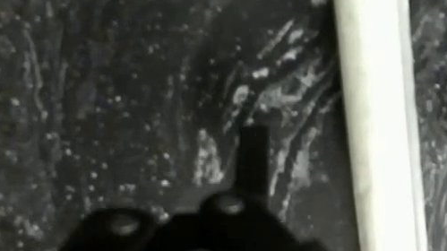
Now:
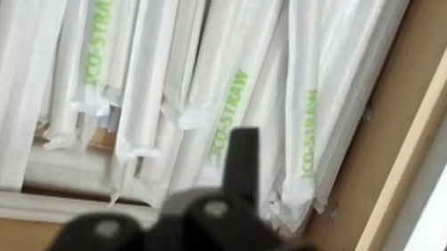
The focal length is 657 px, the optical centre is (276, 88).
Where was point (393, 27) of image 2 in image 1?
out of view
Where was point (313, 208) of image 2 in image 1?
out of view
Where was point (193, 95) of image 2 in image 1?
out of view
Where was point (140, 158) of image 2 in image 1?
out of view
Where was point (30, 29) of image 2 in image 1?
out of view
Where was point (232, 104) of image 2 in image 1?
out of view
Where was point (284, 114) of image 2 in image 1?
out of view
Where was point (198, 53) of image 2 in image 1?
out of view
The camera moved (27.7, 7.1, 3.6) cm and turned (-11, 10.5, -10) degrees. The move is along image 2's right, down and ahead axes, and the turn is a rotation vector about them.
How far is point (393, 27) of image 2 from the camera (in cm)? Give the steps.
Same point in image 1: out of view, so can't triangulate
Depth ≈ 33.4 cm
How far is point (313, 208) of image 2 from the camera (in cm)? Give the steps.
Same point in image 1: out of view, so can't triangulate
Depth ≈ 38.8 cm
